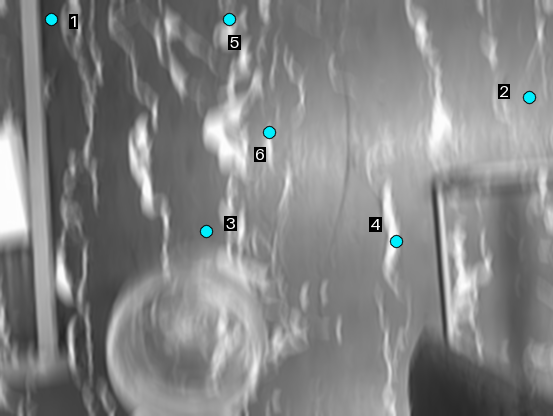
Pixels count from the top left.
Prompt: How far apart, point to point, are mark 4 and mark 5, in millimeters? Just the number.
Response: 165

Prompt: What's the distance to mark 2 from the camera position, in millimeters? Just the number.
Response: 486

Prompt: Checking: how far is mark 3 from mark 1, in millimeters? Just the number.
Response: 159

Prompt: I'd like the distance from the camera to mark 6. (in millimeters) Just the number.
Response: 477

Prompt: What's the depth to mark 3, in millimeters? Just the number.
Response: 473

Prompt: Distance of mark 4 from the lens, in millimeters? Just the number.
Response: 479

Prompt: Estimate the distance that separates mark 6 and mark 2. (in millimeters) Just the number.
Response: 153

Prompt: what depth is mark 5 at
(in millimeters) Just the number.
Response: 478

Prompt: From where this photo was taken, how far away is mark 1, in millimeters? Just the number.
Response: 472

